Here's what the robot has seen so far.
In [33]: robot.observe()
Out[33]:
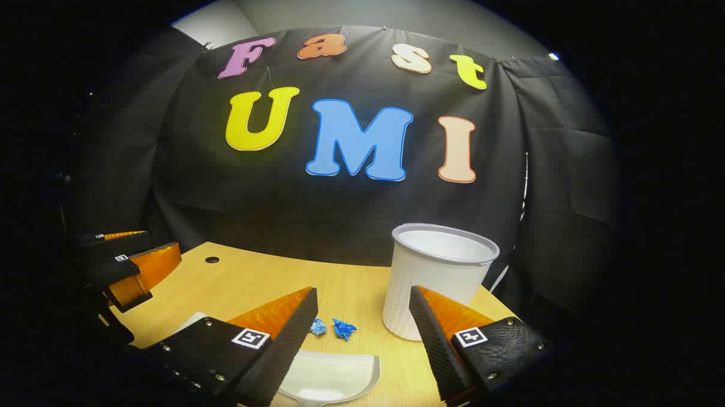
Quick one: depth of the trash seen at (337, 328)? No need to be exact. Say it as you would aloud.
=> thirteen inches
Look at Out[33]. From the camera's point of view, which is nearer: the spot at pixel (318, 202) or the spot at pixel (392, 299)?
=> the spot at pixel (392, 299)
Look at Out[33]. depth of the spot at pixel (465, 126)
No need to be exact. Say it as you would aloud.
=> twenty-three inches
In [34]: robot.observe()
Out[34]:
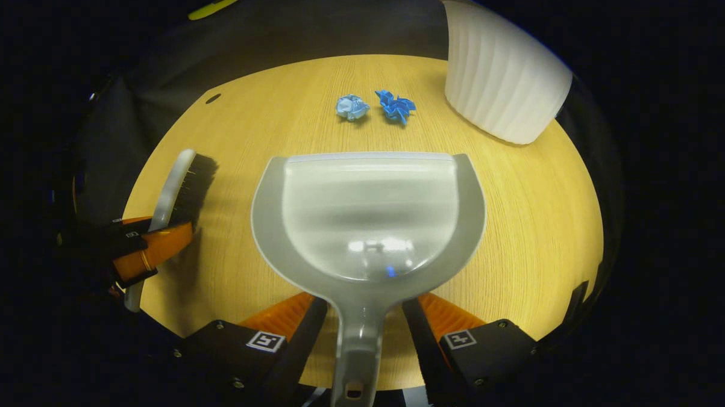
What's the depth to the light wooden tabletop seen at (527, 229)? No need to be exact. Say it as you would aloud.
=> seven inches
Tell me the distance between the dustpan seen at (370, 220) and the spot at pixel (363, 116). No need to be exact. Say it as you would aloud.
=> seven inches
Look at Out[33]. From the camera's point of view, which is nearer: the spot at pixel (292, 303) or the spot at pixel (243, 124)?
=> the spot at pixel (292, 303)
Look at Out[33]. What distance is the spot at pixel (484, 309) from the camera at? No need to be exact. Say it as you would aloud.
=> seventeen inches
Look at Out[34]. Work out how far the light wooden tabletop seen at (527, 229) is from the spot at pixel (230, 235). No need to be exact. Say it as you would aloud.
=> fourteen inches
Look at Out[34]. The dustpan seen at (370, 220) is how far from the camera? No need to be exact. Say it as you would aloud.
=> seven inches
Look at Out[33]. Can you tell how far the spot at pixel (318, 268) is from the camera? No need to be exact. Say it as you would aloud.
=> twenty-three inches
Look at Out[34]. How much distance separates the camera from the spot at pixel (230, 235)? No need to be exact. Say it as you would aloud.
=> seven inches
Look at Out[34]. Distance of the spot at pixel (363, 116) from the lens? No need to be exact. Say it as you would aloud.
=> ten inches
